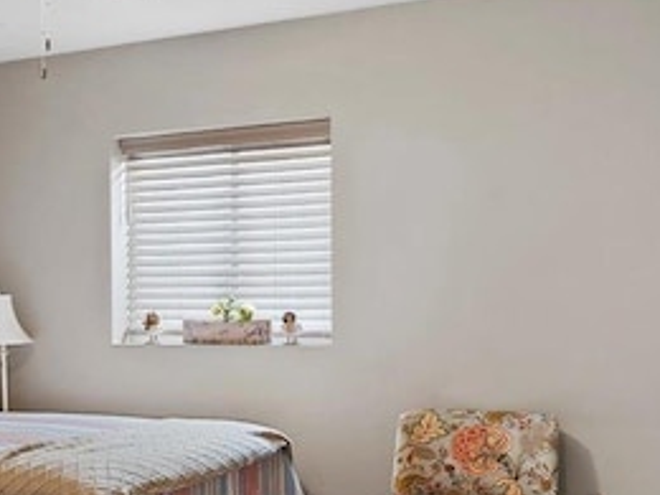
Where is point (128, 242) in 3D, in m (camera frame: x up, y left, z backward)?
(0.03, 1.05, -5.15)

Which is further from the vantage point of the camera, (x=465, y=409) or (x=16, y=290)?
(x=16, y=290)

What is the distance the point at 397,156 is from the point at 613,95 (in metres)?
0.90

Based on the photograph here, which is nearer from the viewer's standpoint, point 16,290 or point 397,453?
point 397,453

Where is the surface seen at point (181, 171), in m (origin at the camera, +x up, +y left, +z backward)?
(0.38, 0.76, -5.07)

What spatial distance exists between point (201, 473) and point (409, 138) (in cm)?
178

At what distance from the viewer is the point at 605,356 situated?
13.5ft

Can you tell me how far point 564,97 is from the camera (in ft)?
13.9

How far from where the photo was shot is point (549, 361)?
4.18 meters

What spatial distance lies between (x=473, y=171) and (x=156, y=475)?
1932 mm

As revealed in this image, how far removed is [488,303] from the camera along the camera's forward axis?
428cm

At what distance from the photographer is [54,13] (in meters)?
4.46

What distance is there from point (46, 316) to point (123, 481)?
2.27 m

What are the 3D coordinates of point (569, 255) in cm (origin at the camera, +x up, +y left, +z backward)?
(-4, -96, -418)

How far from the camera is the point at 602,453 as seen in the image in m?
4.08

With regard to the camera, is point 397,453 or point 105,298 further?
point 105,298

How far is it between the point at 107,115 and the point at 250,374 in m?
1.53

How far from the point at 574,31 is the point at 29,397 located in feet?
10.5

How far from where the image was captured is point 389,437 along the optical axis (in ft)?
14.5

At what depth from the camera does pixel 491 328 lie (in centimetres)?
427

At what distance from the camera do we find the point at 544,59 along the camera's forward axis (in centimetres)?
427
